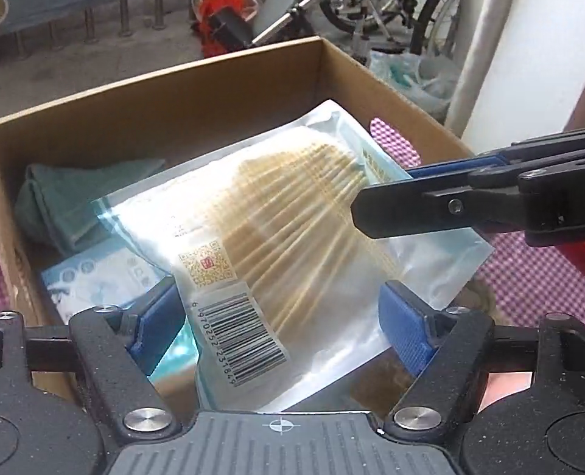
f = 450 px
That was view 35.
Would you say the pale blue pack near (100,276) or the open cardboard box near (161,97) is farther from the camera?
The open cardboard box.
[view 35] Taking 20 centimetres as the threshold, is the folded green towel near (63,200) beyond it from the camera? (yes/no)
Yes.
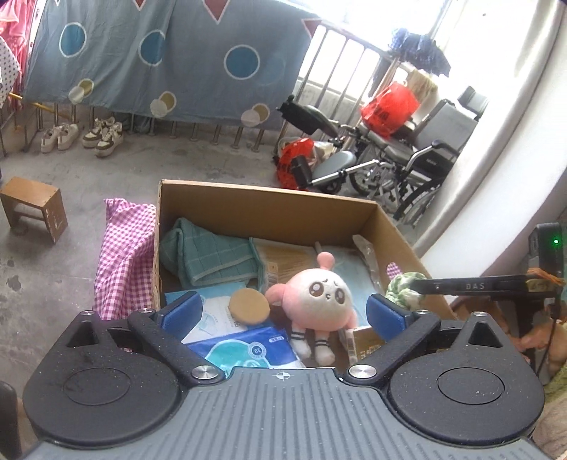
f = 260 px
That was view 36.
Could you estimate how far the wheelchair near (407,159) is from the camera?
~113.9 centimetres.
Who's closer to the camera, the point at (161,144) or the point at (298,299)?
The point at (298,299).
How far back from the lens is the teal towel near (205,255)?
~34.5 centimetres.
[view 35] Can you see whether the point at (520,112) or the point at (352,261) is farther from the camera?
The point at (520,112).
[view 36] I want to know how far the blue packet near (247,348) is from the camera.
~27.2 centimetres.
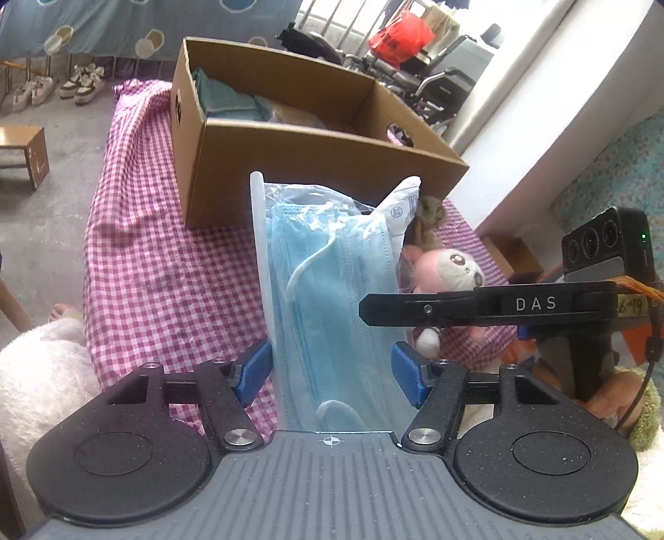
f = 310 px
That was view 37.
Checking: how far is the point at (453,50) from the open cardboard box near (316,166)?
~178.0 centimetres.
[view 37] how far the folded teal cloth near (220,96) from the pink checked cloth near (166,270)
~29.5 centimetres.
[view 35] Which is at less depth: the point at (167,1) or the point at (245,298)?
The point at (245,298).
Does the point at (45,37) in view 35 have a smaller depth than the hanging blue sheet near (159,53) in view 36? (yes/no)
No.
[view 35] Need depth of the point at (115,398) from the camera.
~6.5 centimetres.
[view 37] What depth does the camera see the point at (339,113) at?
~55.1 centimetres.
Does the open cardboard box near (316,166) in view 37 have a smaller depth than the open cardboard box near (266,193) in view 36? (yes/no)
Yes.
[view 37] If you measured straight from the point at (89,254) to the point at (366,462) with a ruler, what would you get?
~26.8 centimetres.
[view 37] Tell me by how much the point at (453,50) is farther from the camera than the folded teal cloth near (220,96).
~99.4 centimetres.
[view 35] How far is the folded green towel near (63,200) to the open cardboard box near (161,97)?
~13.6 centimetres.
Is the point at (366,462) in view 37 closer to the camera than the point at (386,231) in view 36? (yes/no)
Yes.
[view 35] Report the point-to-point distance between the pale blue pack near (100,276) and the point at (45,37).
~156.4 centimetres.
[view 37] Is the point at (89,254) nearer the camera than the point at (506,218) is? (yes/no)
Yes.
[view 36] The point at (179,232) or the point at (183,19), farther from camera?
The point at (183,19).
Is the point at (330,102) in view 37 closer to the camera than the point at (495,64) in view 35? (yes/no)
Yes.
